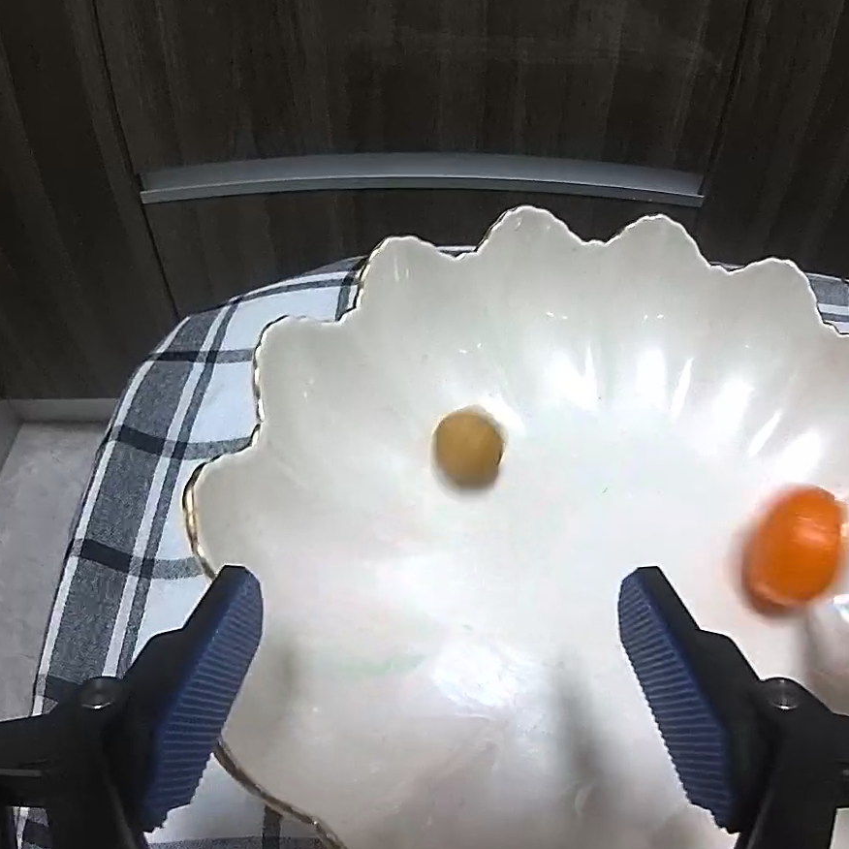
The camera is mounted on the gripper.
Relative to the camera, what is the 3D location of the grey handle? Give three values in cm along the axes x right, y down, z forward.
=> (-2.1, -22.6, 53.7)
